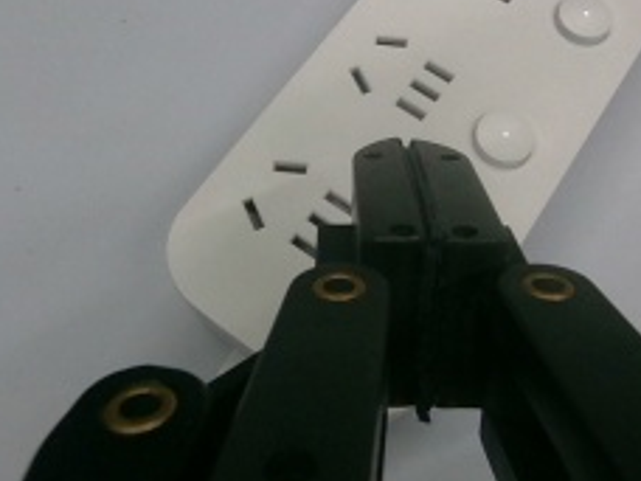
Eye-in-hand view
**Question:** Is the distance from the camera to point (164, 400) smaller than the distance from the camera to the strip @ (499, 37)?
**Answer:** Yes.

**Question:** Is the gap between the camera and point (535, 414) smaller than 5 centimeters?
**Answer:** No.

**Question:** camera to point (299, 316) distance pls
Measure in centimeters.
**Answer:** ~7.4 centimeters.

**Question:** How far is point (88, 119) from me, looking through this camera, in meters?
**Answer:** ~0.184 meters.

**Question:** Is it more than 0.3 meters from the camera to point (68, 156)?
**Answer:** No.

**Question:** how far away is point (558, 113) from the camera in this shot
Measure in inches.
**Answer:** ~5.9 inches.

